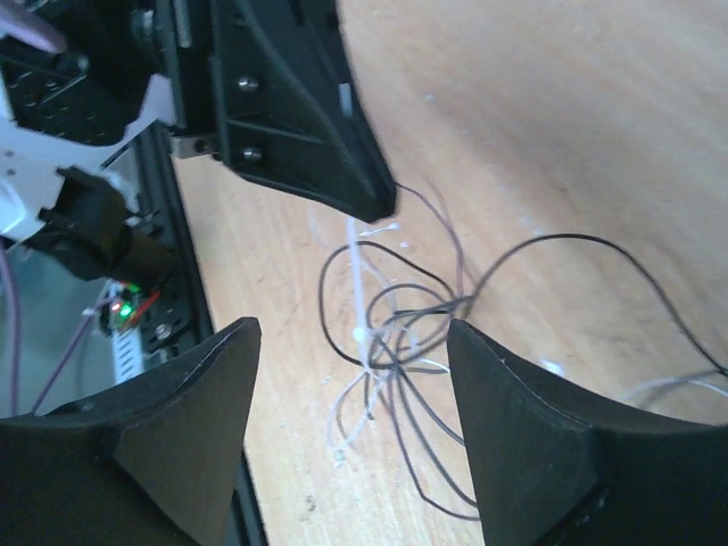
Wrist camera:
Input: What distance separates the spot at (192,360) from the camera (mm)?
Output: 103 mm.
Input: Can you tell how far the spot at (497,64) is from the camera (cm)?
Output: 43.7 cm.
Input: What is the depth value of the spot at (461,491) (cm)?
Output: 29.3 cm.
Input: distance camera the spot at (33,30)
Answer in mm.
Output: 197 mm.
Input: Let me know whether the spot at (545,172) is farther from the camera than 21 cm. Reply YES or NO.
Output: YES.
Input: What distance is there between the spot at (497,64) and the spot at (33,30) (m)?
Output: 0.380 m.
